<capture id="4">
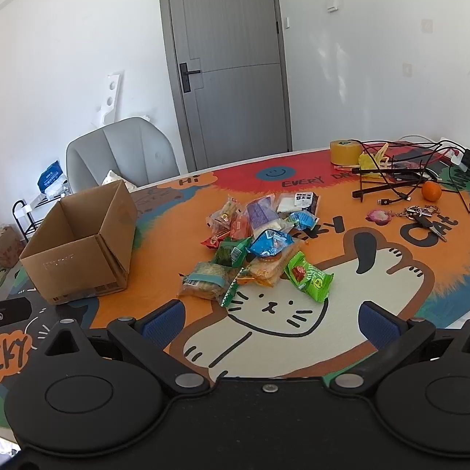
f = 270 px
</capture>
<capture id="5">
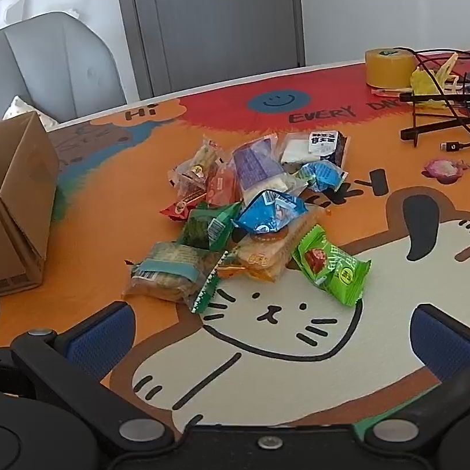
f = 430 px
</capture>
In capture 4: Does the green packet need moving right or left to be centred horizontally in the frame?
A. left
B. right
A
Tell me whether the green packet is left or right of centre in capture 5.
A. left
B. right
B
